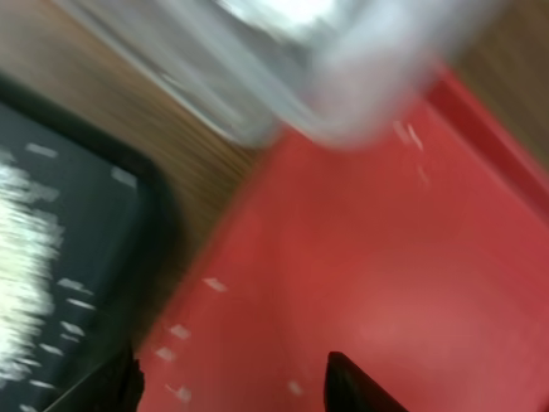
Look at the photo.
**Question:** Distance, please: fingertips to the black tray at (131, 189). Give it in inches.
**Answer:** 5.3

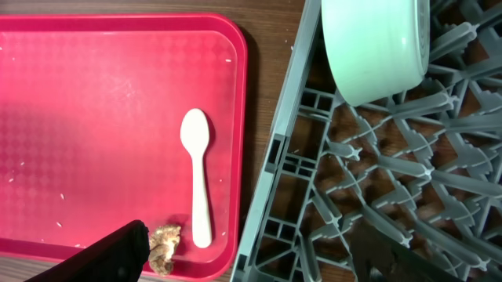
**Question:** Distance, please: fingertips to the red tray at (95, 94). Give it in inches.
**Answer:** 11.8

